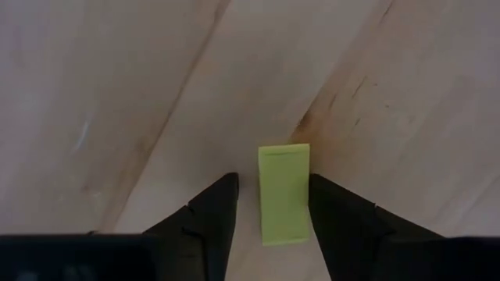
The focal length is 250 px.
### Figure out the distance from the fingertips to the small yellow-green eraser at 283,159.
About 1.7 centimeters.

